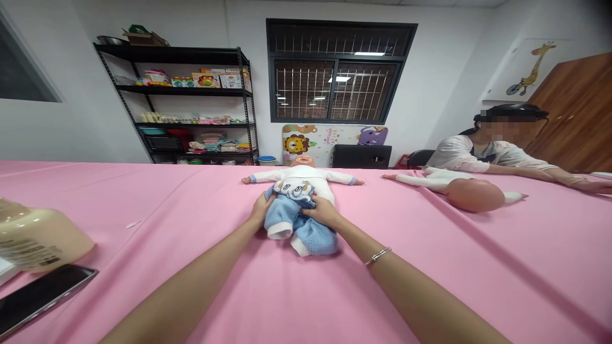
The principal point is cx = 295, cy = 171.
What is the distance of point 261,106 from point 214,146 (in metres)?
1.018

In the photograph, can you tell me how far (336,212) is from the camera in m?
0.311

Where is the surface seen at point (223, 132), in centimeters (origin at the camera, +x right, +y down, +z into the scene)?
(-107.2, -77.4, 227.2)

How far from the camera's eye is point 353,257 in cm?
30.0

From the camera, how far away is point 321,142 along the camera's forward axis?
2299 mm

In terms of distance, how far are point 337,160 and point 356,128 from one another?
0.701 metres

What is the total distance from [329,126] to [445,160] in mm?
1518

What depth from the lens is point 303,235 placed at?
0.981 feet

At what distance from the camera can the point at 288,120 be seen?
2.191 meters

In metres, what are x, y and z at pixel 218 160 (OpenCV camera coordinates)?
(-1.192, -0.219, 2.357)

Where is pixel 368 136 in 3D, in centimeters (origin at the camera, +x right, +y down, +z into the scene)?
(114.6, -72.6, 239.1)

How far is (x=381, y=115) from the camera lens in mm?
2303

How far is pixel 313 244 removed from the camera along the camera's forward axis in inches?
11.04

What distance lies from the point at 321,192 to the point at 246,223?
0.247 meters

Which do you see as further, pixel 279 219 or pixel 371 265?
pixel 279 219

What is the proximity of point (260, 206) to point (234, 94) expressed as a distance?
2141 mm

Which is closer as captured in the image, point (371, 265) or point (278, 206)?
point (371, 265)

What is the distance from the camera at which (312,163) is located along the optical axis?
65.4 cm

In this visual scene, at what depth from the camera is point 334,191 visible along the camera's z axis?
57.1 cm

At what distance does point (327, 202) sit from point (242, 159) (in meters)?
2.109
